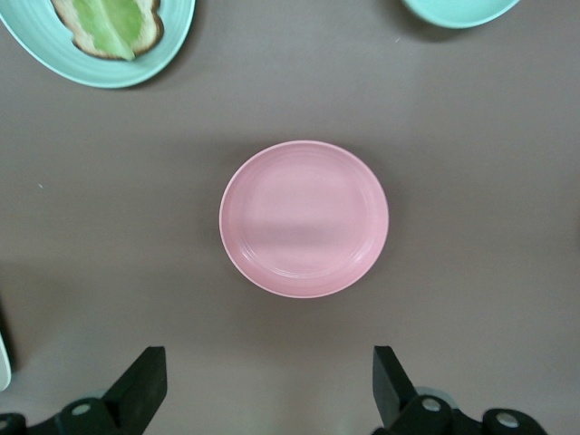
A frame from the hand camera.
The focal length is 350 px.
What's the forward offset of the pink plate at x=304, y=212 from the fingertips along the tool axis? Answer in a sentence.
The approach depth from the fingertips to the pink plate at x=304, y=212 is about 27.3 cm.
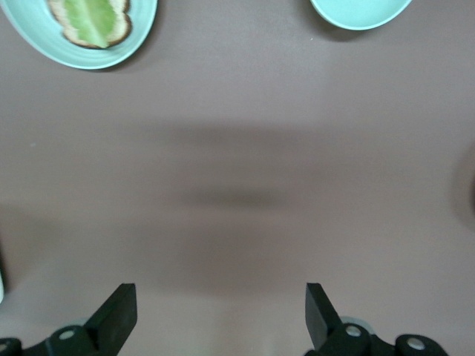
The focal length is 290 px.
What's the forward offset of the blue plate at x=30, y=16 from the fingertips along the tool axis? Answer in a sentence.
The approach depth from the fingertips to the blue plate at x=30, y=16 is about 23.4 cm.
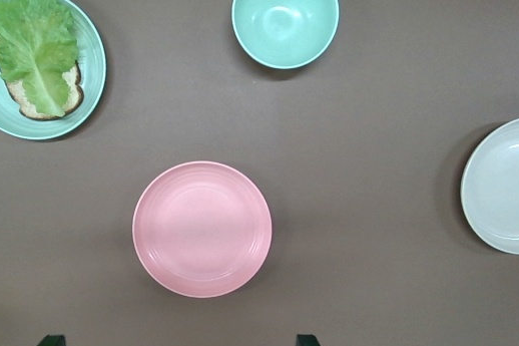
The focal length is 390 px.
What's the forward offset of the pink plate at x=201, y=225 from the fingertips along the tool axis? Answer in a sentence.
The approach depth from the fingertips to the pink plate at x=201, y=225 is about 41.0 cm.
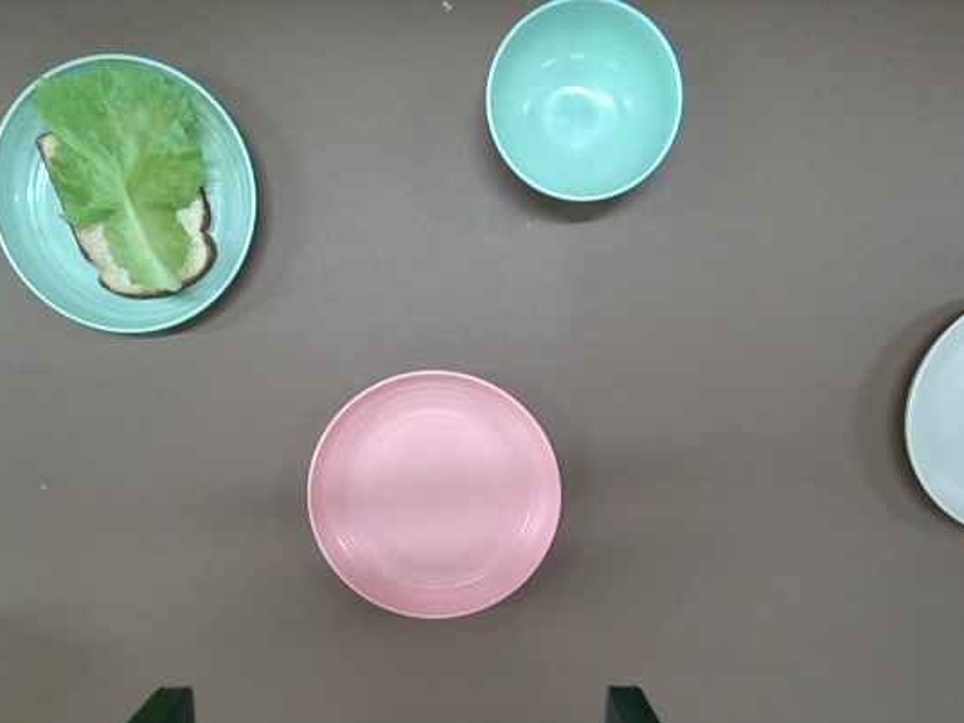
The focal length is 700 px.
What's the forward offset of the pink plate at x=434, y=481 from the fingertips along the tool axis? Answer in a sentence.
The approach depth from the fingertips to the pink plate at x=434, y=481 is about 40.2 cm.
